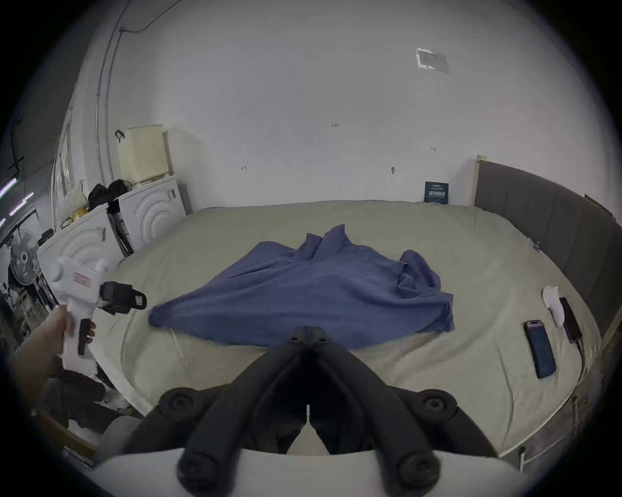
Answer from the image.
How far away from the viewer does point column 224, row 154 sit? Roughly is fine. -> The z-distance from the camera to point column 224, row 154 is 1.12 metres.
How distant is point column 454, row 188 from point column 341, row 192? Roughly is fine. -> The direct distance between point column 341, row 192 and point column 454, row 188 works out to 0.78 metres.
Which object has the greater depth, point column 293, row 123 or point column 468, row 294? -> Of point column 293, row 123 and point column 468, row 294, the more remote from the camera is point column 293, row 123.
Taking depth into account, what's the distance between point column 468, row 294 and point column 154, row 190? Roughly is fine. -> Going straight from point column 468, row 294 to point column 154, row 190 covers 1.69 metres.
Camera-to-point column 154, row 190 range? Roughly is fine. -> From the lens, point column 154, row 190 is about 0.95 metres away.
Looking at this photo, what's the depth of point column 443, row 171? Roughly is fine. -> From the lens, point column 443, row 171 is about 0.91 metres away.
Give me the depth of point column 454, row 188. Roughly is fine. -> The z-distance from the camera to point column 454, row 188 is 0.94 metres.
